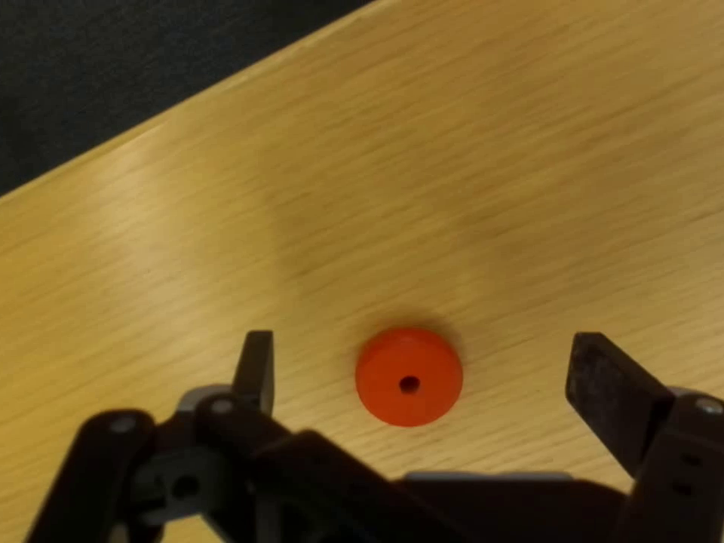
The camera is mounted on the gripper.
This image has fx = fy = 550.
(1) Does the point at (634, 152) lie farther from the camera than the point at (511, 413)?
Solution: No.
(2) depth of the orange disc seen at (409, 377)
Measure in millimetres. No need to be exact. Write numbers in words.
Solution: One hundred ninety-four millimetres.
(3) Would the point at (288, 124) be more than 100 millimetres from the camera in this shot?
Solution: Yes.
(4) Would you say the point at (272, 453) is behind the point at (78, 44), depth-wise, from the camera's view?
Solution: No.
